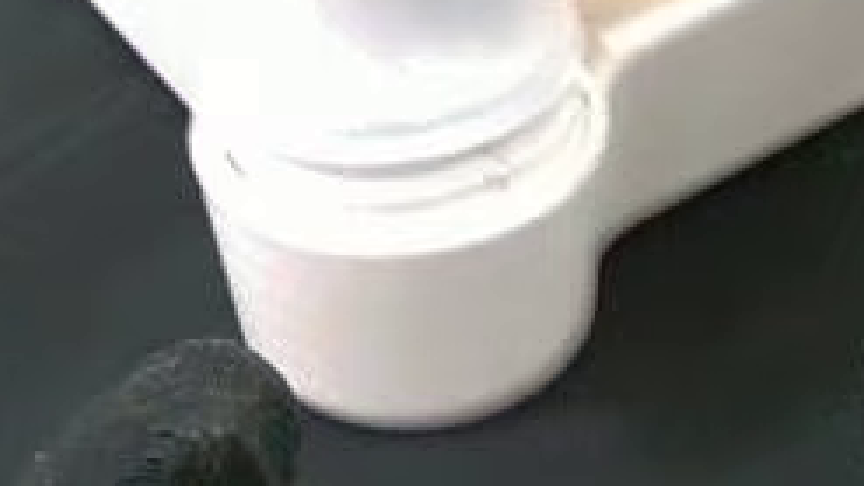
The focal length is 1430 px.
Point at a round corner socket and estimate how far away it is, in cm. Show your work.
Location: (418, 298)
Endpoints: (227, 284), (600, 250)
Size in the image = sqrt((600 - 227)^2 + (284 - 250)^2) = 375 px
Actual size ≈ 5.1 cm
Distance = focal length * actual size / size in the image = 1430 * 5.1 / 375 = 19.4 cm
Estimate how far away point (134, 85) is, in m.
0.262
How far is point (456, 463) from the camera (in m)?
0.196
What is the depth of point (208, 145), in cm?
18.8
